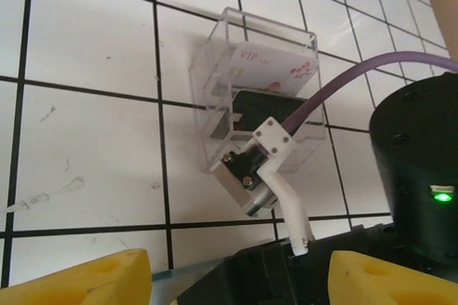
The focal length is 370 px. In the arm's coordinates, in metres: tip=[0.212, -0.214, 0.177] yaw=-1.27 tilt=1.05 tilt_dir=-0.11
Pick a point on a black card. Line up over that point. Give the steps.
Black card: pixel (260, 109)
Going straight down, the gripper lands at: (75, 292)
Gap right in the picture ≈ 0.107 m
Gap up in the picture ≈ 0.140 m
Picture right, in the arm's axes = (cos(yaw), sin(yaw)) = (cos(-1.27), sin(-1.27)) = (0.296, -0.955)
Picture up, in the arm's axes = (-sin(yaw), cos(yaw)) = (0.955, 0.296)
Move = gap right · picture right + gap up · picture up = 0.107 · (0.296, -0.955) + 0.140 · (0.955, 0.296) = (0.165, -0.061) m
New position = tip + move = (0.212, -0.214) + (0.165, -0.061) = (0.377, -0.275) m
Distance to move = √(0.165² + (-0.061)²) = 0.176 m
Lined up to begin with (within 0.02 m)? 0.176 ≥ 0.02, so no
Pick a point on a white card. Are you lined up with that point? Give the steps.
White card: pixel (274, 62)
Going straight down, the gripper lands at: (75, 292)
Gap right in the picture ≈ 0.110 m
Gap up in the picture ≈ 0.178 m
Picture right, in the arm's axes = (cos(yaw), sin(yaw)) = (cos(-1.27), sin(-1.27)) = (0.296, -0.955)
Picture up, in the arm's axes = (-sin(yaw), cos(yaw)) = (0.955, 0.296)
Move = gap right · picture right + gap up · picture up = 0.110 · (0.296, -0.955) + 0.178 · (0.955, 0.296) = (0.203, -0.052) m
New position = tip + move = (0.212, -0.214) + (0.203, -0.052) = (0.415, -0.266) m
Distance to move = √(0.203² + (-0.052)²) = 0.210 m
Lined up (within 0.02 m)? 0.210 ≥ 0.02, so no
